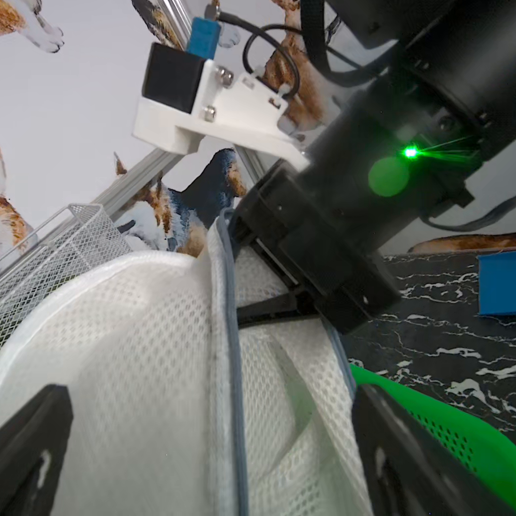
How far should the end effector advance along its axis to be level with the green basket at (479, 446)? Use cm. Number only.

13.6

Please say whether the green basket lies to the right of the robot's hand. Write 1 for yes and 0 for no.

1

